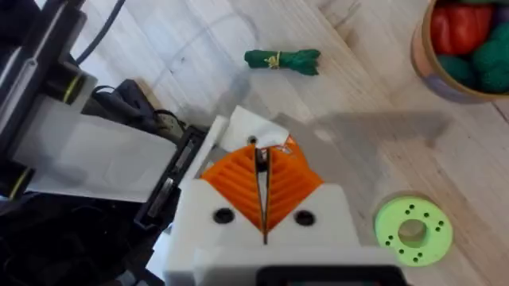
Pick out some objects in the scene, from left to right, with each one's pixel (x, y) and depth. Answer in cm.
green tied bundle: [305, 62], 38.7 cm
green plastic ring: [436, 241], 37.0 cm
red bell pepper: [456, 28], 31.0 cm
dark green ball: [459, 68], 31.8 cm

